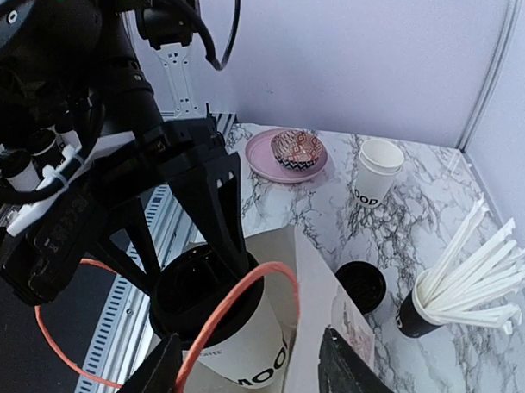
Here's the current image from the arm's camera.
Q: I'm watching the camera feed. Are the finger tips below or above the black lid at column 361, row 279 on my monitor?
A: below
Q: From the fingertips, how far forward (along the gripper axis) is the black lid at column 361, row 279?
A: 294 mm
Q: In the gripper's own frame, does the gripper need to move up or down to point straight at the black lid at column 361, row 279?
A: down
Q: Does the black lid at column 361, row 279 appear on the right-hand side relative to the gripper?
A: yes
